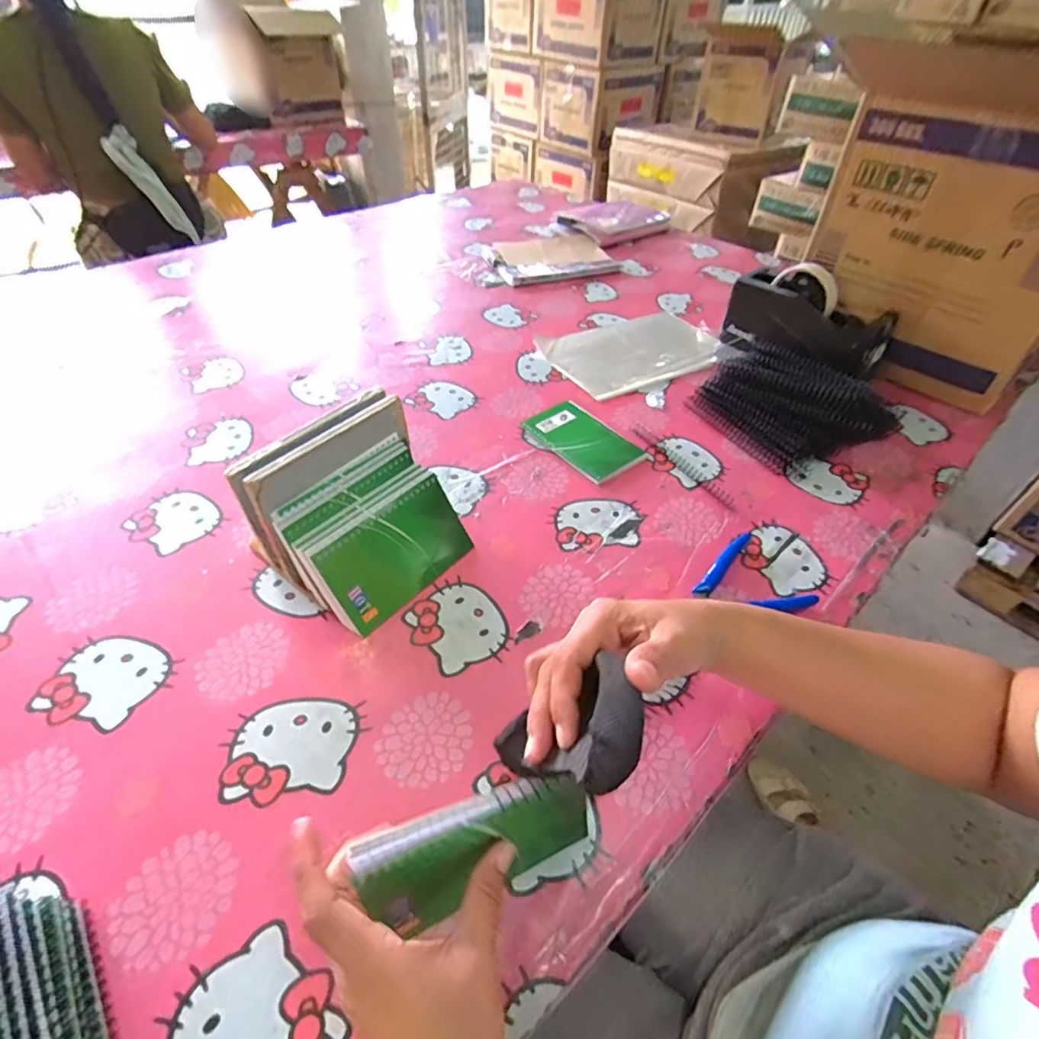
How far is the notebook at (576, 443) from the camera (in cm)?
62.1
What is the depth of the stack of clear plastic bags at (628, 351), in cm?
77.0
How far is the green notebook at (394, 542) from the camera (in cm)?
45.6
